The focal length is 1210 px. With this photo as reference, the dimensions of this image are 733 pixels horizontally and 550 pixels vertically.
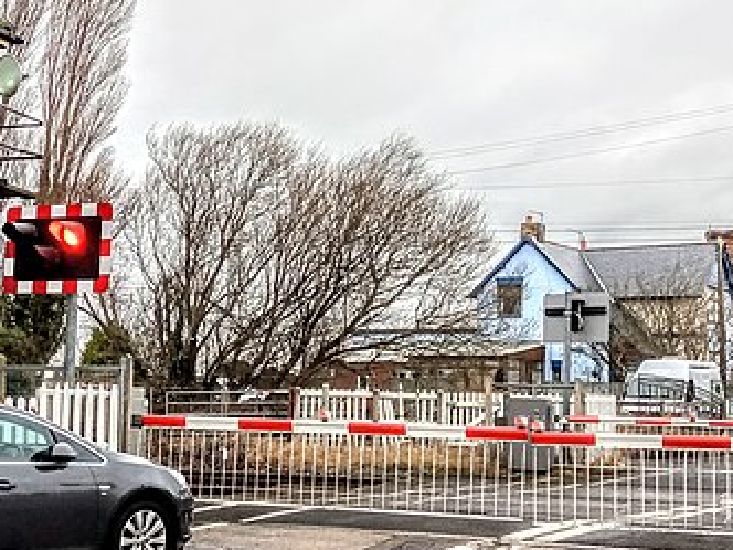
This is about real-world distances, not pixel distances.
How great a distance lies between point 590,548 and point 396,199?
11200 mm

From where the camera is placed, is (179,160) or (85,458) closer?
(85,458)

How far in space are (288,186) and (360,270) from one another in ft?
6.53

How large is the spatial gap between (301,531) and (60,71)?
14.5 meters

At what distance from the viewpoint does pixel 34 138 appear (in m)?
23.4

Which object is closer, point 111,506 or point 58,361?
point 111,506

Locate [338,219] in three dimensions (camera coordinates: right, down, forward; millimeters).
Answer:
(-496, -966, 21351)

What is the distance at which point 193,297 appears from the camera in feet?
69.2

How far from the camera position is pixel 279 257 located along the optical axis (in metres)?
21.2

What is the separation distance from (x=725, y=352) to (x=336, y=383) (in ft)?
94.2

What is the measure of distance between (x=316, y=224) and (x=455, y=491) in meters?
6.17

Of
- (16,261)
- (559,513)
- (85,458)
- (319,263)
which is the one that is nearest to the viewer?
(85,458)

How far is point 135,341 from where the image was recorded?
2168 centimetres

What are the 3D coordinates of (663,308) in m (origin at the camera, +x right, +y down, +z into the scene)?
(11.43, 1.29, 47.52)

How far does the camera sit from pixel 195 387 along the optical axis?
20893 mm

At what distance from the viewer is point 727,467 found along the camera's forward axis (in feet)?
58.8

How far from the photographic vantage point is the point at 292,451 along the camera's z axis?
57.2 ft

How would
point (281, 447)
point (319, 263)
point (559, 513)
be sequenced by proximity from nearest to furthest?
point (559, 513) < point (281, 447) < point (319, 263)

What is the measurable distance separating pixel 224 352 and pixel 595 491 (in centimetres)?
711

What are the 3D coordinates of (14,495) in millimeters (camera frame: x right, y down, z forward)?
(-2427, 1521, 8231)

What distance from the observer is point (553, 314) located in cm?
1741

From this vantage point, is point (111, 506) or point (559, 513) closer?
point (111, 506)

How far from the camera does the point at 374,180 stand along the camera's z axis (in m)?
21.8
